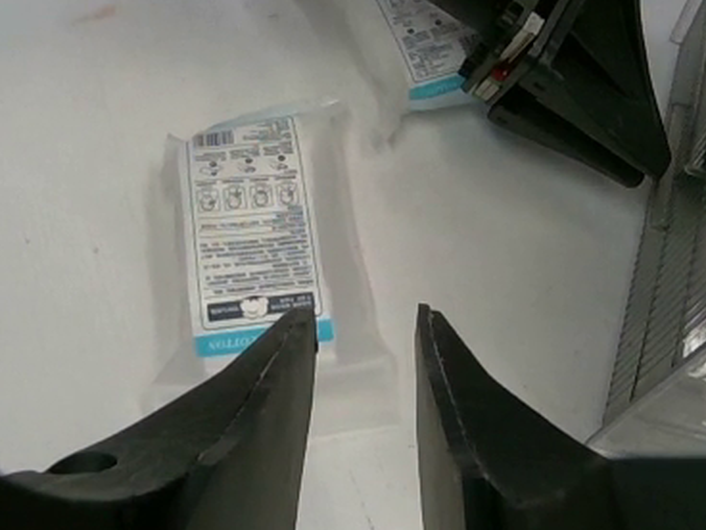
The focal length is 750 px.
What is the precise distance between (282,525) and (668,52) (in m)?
0.409

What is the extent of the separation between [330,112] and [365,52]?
0.045m

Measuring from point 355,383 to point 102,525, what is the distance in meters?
0.320

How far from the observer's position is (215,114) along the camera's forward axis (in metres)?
0.430

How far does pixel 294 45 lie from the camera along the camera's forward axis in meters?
0.447

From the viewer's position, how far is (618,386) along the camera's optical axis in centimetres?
34.1

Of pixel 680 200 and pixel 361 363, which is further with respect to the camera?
pixel 361 363

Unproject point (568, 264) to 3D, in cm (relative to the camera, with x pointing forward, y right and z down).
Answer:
(38.0, 11.1, -0.1)

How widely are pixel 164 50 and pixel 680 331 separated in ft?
1.101

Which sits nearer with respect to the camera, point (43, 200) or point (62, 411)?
point (62, 411)

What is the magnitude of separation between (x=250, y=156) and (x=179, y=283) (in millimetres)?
76

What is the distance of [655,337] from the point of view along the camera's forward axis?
287mm

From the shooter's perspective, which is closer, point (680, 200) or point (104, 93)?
point (680, 200)

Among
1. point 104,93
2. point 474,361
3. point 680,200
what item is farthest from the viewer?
point 104,93

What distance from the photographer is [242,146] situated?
1.216ft

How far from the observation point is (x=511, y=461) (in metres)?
0.076

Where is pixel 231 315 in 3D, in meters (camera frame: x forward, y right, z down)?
(0.339, -0.054, 0.022)

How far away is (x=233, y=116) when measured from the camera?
0.429 meters

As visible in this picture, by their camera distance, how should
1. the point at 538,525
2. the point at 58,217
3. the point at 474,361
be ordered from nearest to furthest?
the point at 538,525 → the point at 474,361 → the point at 58,217

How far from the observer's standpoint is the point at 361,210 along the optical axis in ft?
1.312

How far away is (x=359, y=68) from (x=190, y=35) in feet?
0.346

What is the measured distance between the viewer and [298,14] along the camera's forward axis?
45.6 cm

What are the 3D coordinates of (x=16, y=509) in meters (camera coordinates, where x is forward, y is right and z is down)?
(0.042, -0.018, 0.013)
